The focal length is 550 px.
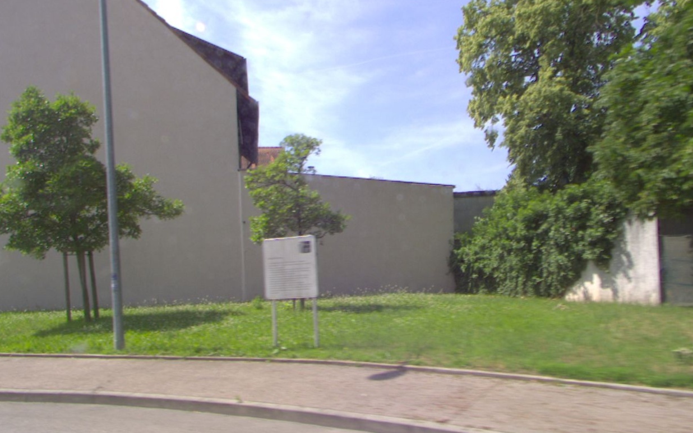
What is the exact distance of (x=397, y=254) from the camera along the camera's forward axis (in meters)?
20.1

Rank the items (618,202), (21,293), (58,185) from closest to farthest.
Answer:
1. (618,202)
2. (58,185)
3. (21,293)

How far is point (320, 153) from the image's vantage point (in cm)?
1399

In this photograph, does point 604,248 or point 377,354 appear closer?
point 377,354

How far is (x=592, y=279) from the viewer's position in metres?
14.0

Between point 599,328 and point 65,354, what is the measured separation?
841 cm

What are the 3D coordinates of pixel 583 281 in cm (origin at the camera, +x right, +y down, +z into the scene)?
(628, 166, 1436)

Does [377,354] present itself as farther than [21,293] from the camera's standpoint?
No

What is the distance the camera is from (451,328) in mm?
9133

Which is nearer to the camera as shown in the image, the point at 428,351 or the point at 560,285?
the point at 428,351

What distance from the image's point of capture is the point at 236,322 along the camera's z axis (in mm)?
11054

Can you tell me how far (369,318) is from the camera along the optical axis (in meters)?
10.3

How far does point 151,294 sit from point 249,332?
9525mm

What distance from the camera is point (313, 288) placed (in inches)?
329

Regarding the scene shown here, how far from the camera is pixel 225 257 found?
18534mm

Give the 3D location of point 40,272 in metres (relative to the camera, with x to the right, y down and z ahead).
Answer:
(-9.74, 1.74, 17.58)

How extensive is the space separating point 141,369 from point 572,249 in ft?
36.4

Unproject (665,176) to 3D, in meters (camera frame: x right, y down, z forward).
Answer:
(5.47, -0.65, 9.43)

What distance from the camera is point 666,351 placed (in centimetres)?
632

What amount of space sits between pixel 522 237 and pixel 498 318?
21.3 feet

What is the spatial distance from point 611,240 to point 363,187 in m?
9.10

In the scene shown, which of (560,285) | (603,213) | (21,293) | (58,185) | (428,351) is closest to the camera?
(428,351)

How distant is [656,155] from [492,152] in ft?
54.8
